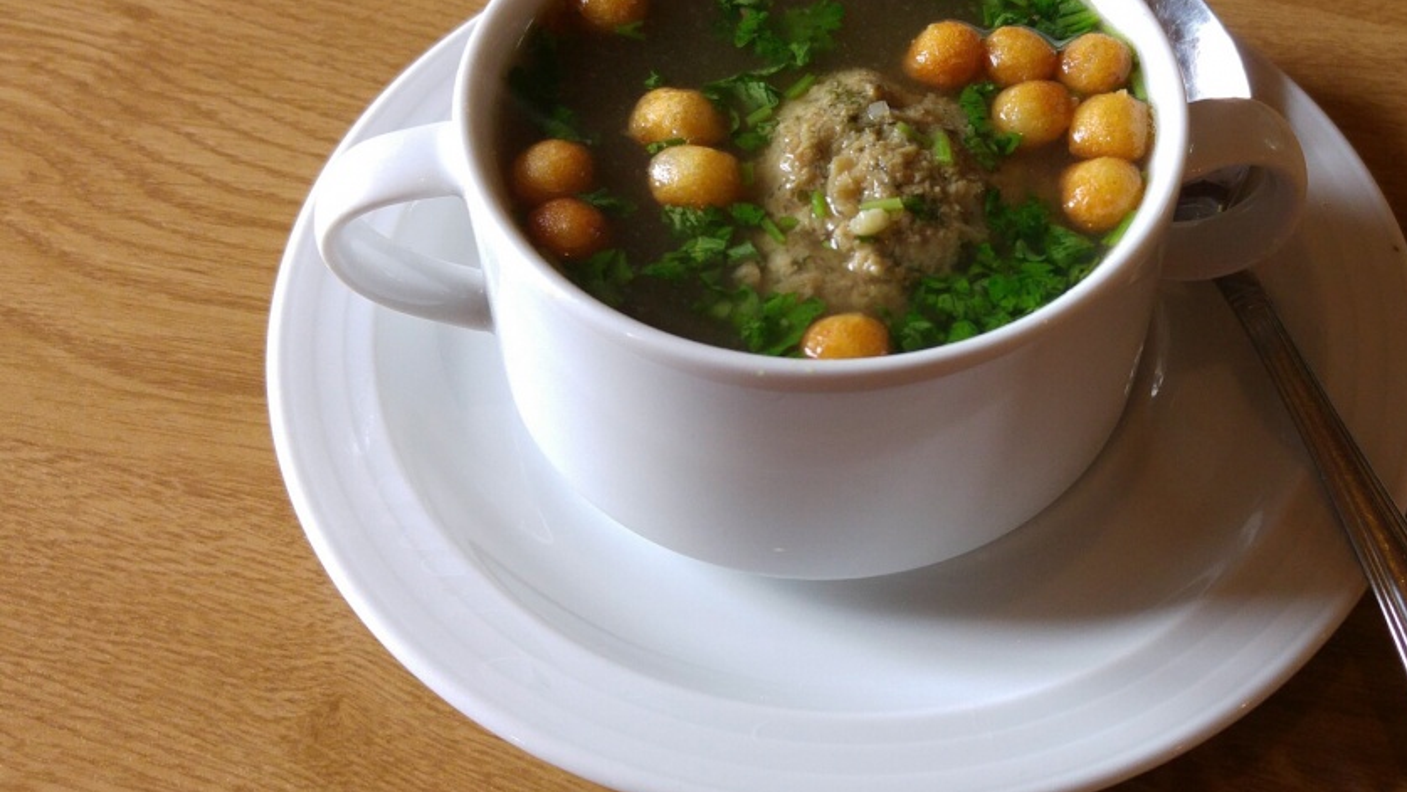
Can you tell how far the soup at (x=824, y=133) is from the camera, in millimetres? Format: JSON
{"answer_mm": 329}
So how far is the soup at (x=824, y=133) from the saucer rim at (x=710, y=791), in millimetres? Format: JSON
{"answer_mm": 97}
depth from camera for the saucer rim at (x=710, y=791)
(in millimetres) Format: JSON
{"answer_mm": 293}
Estimate the distance from the camera to the white saucer at (x=888, y=648). (in millimetres) Format: JSON
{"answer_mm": 317}
